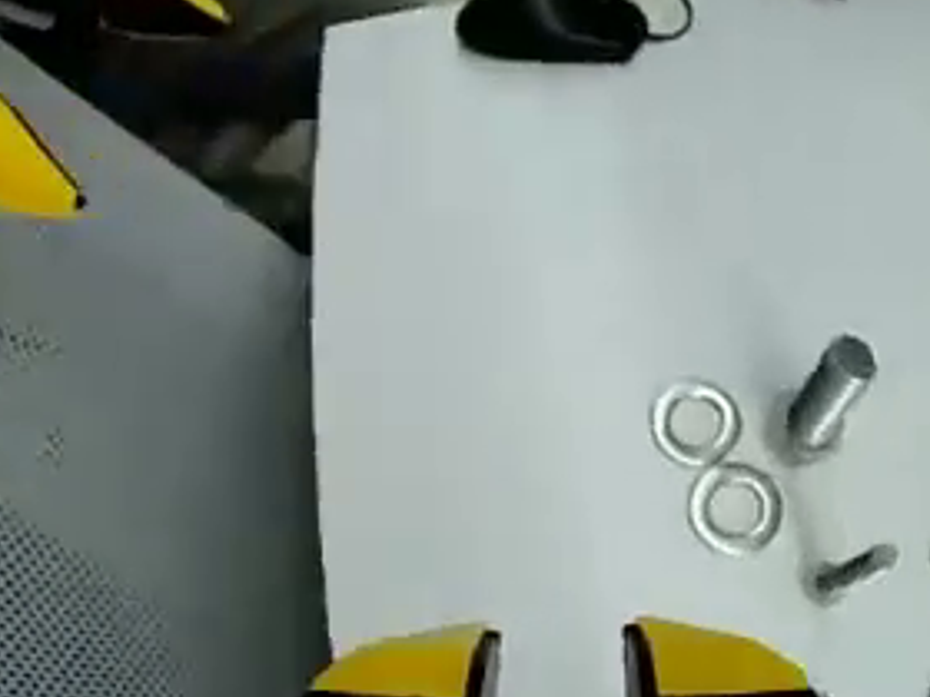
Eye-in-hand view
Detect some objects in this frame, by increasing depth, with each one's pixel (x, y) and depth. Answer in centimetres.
1. silver metal bolt: [828, 582]; 22.4 cm
2. silver metal bolt: [815, 416]; 23.1 cm
3. silver metal washer: [705, 486]; 25.7 cm

